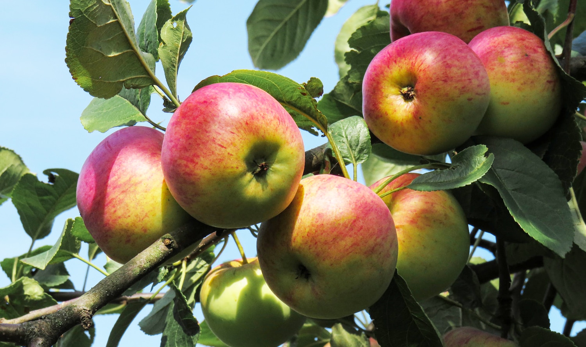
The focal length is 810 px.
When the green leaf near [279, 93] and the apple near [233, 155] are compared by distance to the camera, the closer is the apple.
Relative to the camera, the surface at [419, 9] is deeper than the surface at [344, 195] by 12.8 cm.
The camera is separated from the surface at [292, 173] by 40.1 cm.
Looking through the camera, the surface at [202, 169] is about 38.2 cm away.
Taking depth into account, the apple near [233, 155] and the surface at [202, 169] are 1.6 cm apart.
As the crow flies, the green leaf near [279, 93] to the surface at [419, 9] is 14.0 cm.
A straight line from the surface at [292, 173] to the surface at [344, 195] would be 2.9 cm long.
